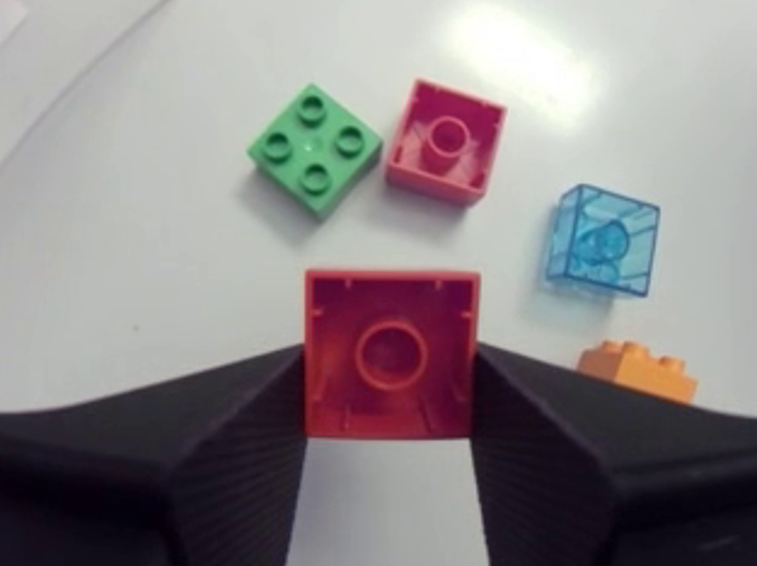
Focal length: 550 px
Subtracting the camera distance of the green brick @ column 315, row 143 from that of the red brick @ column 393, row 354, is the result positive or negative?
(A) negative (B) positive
(A)

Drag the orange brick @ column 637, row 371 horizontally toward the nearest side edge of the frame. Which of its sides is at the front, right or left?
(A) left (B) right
(B)

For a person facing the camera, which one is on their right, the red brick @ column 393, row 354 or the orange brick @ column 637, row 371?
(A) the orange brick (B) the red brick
(B)

